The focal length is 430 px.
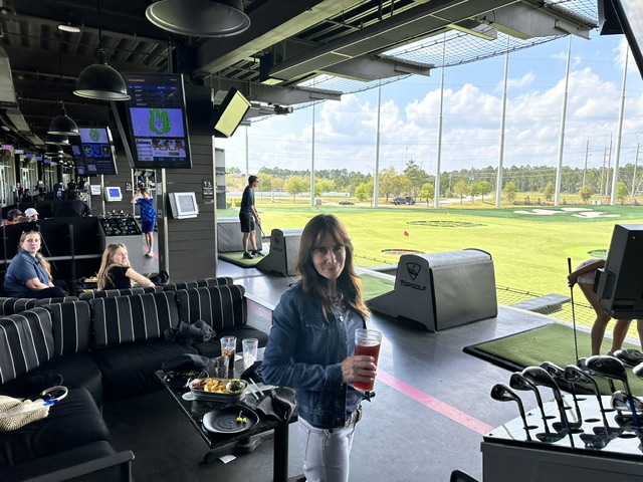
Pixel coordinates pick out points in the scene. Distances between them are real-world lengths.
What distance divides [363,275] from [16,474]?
7.29m

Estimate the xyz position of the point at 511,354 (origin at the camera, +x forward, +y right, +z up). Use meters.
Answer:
(4.68, 2.06, -1.23)

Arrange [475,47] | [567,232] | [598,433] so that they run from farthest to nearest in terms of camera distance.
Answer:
1. [567,232]
2. [475,47]
3. [598,433]

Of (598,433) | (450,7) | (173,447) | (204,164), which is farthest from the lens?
(204,164)

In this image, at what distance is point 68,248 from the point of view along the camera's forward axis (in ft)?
23.7

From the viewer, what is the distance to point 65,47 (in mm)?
7617

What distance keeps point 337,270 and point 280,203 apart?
21.9 m

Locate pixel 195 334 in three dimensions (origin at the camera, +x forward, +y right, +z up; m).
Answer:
(4.04, -1.18, -0.88)

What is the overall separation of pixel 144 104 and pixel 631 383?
570 cm

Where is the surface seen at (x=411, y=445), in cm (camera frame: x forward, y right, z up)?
(310, 64, -146)

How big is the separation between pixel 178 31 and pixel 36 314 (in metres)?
2.53

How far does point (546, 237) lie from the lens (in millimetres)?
23344

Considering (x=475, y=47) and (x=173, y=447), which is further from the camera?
(x=475, y=47)

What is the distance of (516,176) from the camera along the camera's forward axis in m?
17.0

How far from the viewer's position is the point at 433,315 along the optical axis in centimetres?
552

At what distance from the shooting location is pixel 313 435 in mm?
1704

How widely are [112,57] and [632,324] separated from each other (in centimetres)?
1025

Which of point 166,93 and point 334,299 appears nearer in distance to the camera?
point 334,299

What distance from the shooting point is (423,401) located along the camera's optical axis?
3770 millimetres

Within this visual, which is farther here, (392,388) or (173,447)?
(392,388)

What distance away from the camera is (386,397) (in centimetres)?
384

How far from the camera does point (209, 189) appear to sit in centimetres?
676

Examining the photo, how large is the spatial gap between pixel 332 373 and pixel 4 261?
694cm
